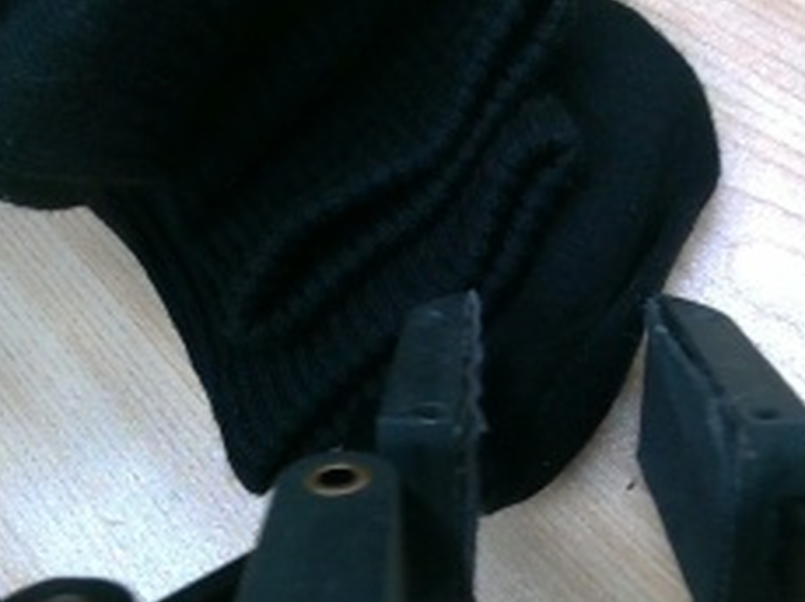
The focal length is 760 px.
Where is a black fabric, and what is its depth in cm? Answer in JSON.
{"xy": [365, 124], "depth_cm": 11.4}
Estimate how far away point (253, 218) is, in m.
0.121
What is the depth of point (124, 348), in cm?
14.3
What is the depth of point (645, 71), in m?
0.106
